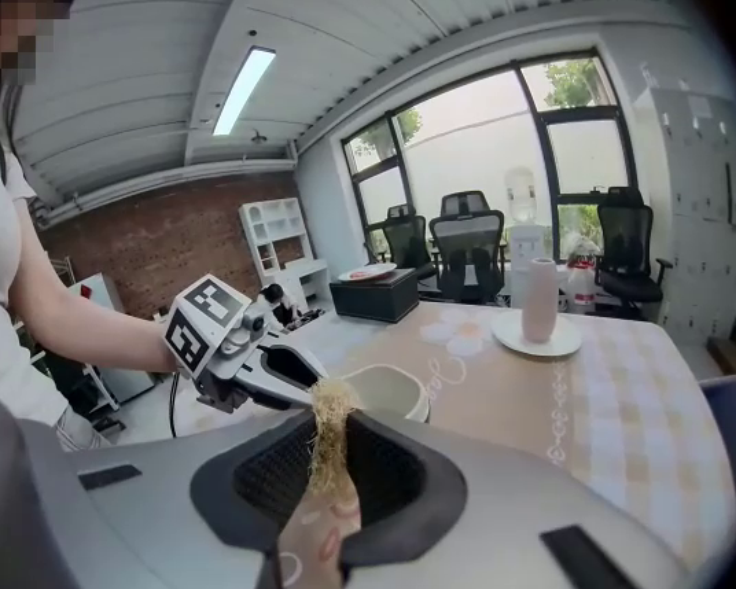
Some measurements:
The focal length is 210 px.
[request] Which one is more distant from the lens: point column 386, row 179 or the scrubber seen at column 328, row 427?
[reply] point column 386, row 179
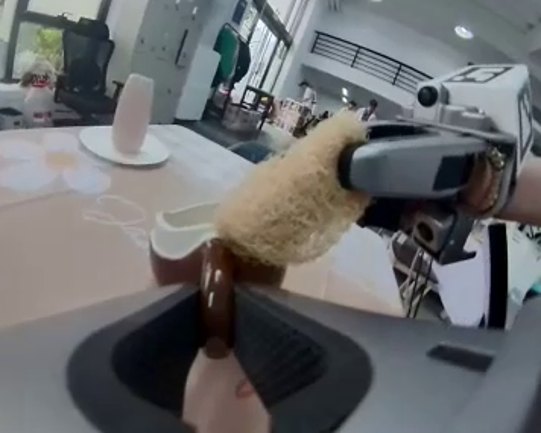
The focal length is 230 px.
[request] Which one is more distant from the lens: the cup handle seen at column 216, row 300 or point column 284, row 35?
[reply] point column 284, row 35
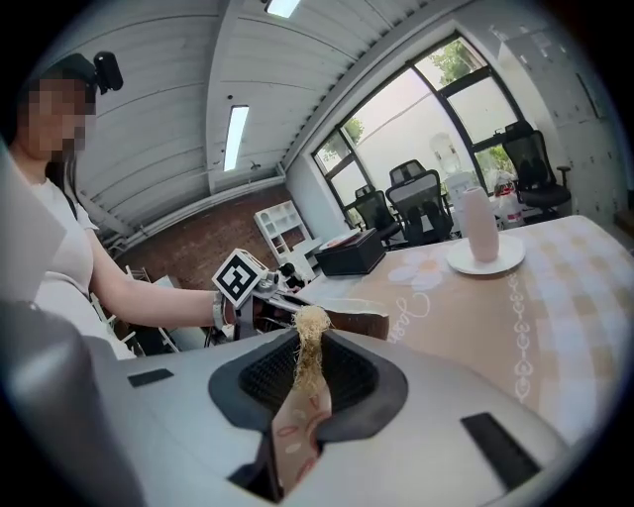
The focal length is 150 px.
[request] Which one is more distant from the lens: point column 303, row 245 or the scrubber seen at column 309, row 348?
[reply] point column 303, row 245
